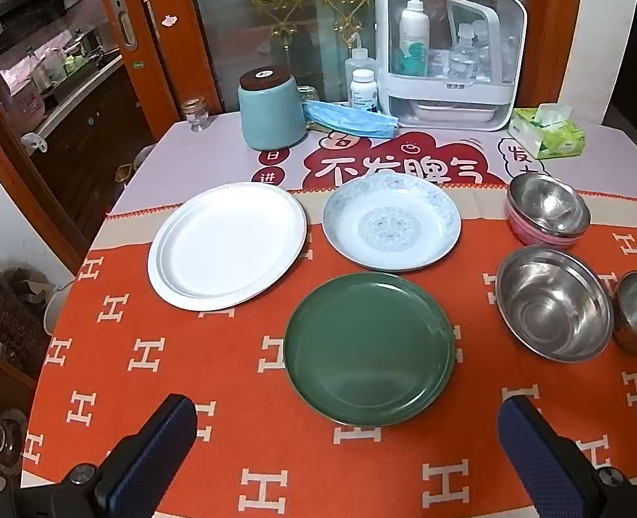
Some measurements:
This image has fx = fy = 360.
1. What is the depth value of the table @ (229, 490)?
29.0 centimetres.
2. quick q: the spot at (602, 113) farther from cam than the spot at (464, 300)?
Yes.
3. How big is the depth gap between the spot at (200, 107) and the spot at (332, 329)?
About 32.1 centimetres.
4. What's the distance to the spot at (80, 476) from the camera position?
Its depth is about 6.3 centimetres.
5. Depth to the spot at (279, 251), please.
Estimated at 46.5 centimetres.
